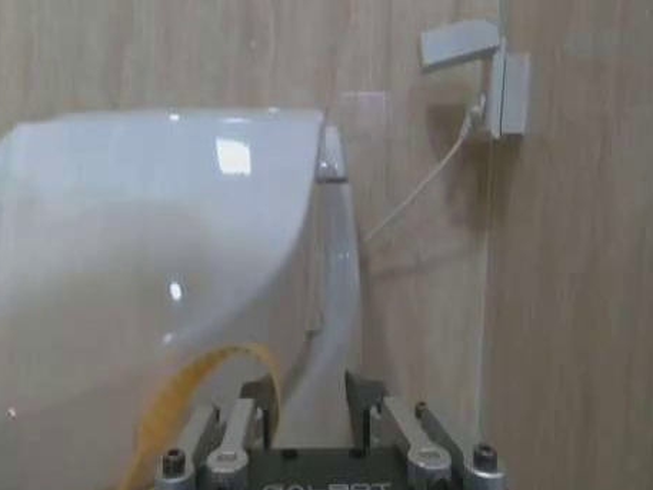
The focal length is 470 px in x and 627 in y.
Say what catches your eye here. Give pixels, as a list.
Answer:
- lid [92,279]

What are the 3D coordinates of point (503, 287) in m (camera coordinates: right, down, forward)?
(0.239, 0.044, 0.644)

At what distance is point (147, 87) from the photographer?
0.803 m

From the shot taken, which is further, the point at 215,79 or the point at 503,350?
the point at 215,79

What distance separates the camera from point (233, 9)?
802 millimetres

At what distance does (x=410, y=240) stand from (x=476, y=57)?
222 millimetres

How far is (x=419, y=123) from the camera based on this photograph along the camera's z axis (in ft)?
2.594

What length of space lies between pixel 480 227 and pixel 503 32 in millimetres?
227

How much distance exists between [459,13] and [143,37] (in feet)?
1.776

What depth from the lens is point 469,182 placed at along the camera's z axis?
0.740 meters

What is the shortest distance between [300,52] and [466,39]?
27.1 cm

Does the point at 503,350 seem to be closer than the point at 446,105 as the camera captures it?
Yes

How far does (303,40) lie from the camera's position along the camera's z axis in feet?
2.610

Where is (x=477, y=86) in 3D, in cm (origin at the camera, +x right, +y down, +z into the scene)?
(24.3, -19.2, 76.8)

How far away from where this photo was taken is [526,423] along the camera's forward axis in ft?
1.798

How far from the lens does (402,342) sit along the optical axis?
74.0cm

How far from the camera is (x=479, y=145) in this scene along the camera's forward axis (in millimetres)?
737
